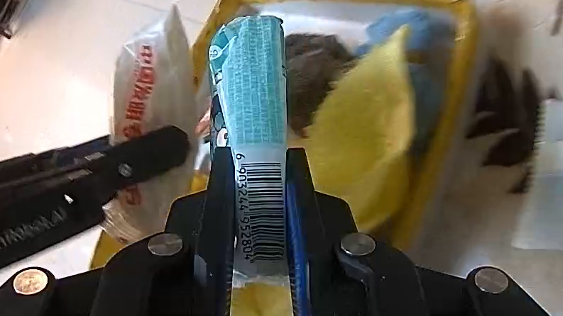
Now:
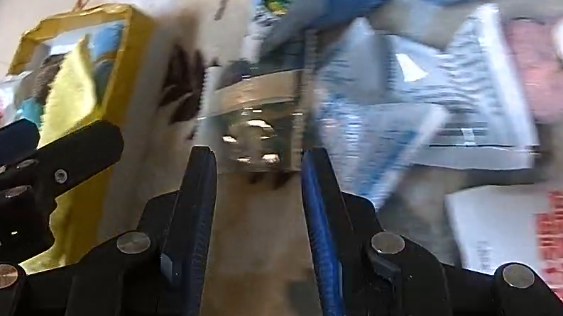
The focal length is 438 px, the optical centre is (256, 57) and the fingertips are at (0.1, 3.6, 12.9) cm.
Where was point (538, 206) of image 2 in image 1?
out of view
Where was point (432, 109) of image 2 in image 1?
out of view
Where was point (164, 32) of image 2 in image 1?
[483, 37]
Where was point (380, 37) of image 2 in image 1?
out of view
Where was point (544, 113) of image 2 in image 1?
out of view
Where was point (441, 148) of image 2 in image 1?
out of view
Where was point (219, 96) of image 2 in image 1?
out of view
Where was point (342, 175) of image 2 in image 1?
out of view
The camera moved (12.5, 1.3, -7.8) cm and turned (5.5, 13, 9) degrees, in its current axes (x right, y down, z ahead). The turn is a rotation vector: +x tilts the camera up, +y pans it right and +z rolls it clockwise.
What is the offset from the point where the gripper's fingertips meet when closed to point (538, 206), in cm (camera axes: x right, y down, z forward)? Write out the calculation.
In image 1: out of view, so can't triangulate
Depth by eye ≈ 13.9 cm
Right of the camera ≈ 11.1 cm
Down from the camera ≈ 5.9 cm
From the fingertips = (right, down, depth) − fingertips = (11.1, 5.9, 13.9) − (0.1, 3.6, 12.9) = (11.0, 2.3, 1.0) cm
Is that point where the fingertips would close? no
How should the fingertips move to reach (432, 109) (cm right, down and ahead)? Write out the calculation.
In image 1: out of view, so can't triangulate
Depth by eye ≈ 16.7 cm
Right of the camera ≈ 7.1 cm
Down from the camera ≈ 2.1 cm
From the fingertips = (right, down, depth) − fingertips = (7.1, 2.1, 16.7) − (0.1, 3.6, 12.9) = (7.0, -1.5, 3.8) cm
Is that point where the fingertips would close? no
